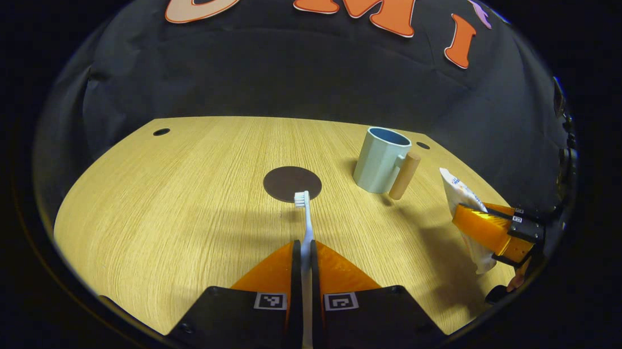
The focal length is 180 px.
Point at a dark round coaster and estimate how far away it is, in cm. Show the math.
Position in the image: (288, 180)
Opposite edges: (263, 184), (321, 184)
Size in the image = 321 - 263 = 58 px
Real size: about 9.0 cm
Depth = focal length * real size / size in the image = 180 * 9.0 / 58 = 27.9 cm
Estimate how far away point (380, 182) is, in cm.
26.2
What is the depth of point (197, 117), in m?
0.511
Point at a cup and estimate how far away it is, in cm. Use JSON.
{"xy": [388, 163], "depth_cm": 24.1}
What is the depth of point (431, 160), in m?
0.419
